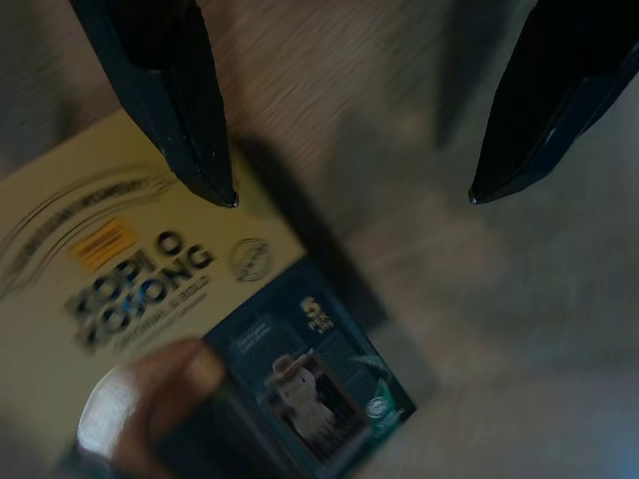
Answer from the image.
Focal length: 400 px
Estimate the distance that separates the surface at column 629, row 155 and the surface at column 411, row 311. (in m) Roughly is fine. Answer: 0.09 m
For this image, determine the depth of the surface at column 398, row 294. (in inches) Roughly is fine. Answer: 7 in
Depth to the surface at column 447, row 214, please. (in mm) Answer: 142 mm
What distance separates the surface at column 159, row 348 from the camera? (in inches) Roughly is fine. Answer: 5 in
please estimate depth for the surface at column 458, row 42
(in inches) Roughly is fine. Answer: 4 in
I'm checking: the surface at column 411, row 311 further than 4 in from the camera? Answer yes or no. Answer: yes
